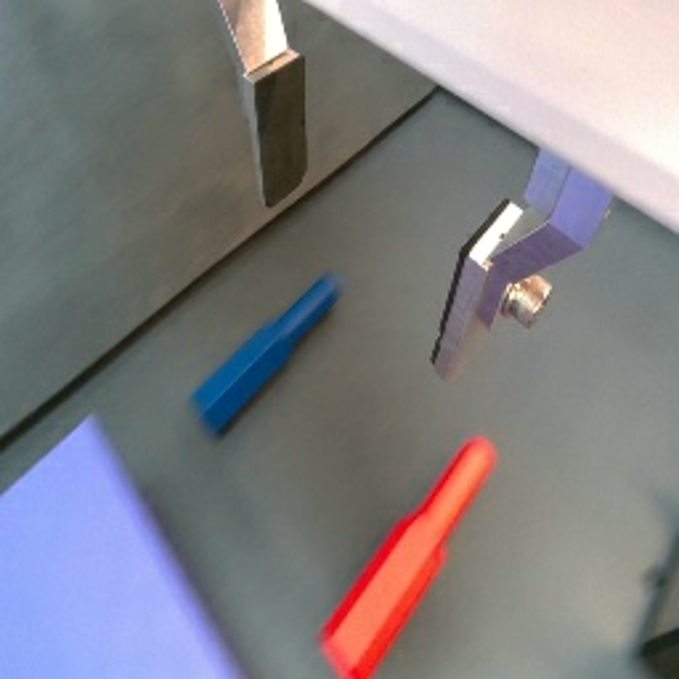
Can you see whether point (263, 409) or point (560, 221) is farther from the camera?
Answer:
point (263, 409)
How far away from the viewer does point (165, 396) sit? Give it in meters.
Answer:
0.242
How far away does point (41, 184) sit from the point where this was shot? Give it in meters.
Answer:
0.229
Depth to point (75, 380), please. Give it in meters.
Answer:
0.248
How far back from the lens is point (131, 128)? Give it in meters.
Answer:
0.252
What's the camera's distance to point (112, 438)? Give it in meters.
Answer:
0.229
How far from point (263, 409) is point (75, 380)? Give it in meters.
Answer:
0.117
